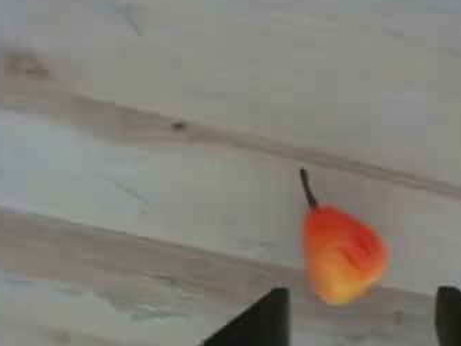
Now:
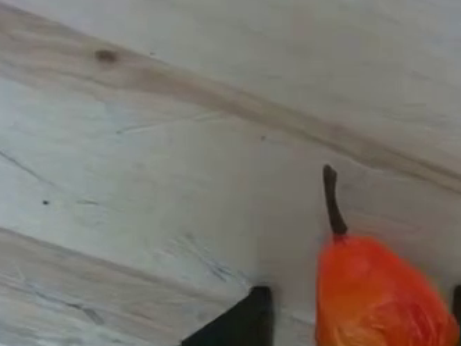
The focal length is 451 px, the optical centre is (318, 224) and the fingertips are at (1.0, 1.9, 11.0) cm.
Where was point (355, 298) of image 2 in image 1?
[326, 236]
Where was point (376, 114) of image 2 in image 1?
[326, 140]
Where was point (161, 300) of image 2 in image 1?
[215, 267]
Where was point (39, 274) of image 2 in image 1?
[140, 259]
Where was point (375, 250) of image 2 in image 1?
[334, 211]
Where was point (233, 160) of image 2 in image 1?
[251, 174]
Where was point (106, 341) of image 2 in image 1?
[182, 299]
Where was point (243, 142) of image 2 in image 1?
[254, 163]
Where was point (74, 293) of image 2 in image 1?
[161, 269]
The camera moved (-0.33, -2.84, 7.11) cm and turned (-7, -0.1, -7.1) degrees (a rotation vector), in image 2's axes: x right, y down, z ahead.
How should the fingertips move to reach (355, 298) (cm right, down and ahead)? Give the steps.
Match in image 1: (326, 236)
Lens distortion: small
With the camera's turn undone = (326, 236) rotated by (7, 0.1, 7.1) degrees = (329, 182)
Disparity in y = 182 − 298 = -116 px
Pixels from centre = 182 − 224 = -42 px
Depth = (focal length × move down − pixels from centre × move ahead) / disparity = (451 × (-2.84) − (-42) × 7.11) / (-116) = (-1280.84 − (-298.62)) / (-116) = -982.22 / (-116) = 8.5 cm
Right of the camera = (x − centre x) × depth / focal length = (355 − 318) × 8.5 / 451 = 0.7 cm
Down from the camera = (y − centre y) × depth / focal length = (298 − 224) × 8.5 / 451 = 1.4 cm
From the fingertips = (right, down, depth) − fingertips = (0.7, 1.4, 8.5) − (1.0, 1.9, 11.0) = (-0.3, -0.5, -2.5) cm
Would the fingertips close on that exact spot? maybe
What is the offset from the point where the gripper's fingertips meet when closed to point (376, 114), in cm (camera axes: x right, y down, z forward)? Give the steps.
Match in image 1: (326, 140)
Lens distortion: small
With the camera's turn undone = (326, 140) rotated by (7, 0.1, 7.1) degrees = (341, 83)
Disparity in x = 341 − 376 = -35 px
Pixels from centre = 341 − 318 = 23 px
Depth = (focal length × move right − pixels from centre × move ahead) / disparity = (451 × (-0.33) − 23 × 7.11) / (-35) = (-148.83 − 163.53) / (-35) = -312.36 / (-35) = 8.9 cm
Right of the camera = (x − centre x) × depth / focal length = (376 − 318) × 8.9 / 451 = 1.1 cm
Down from the camera = (y − centre y) × depth / focal length = (114 − 224) × 8.9 / 451 = -2.2 cm
From the fingertips = (right, down, depth) − fingertips = (1.1, -2.2, 8.9) − (1.0, 1.9, 11.0) = (0.1, -4.1, -2.1) cm
Would the fingertips close on that exact spot? no
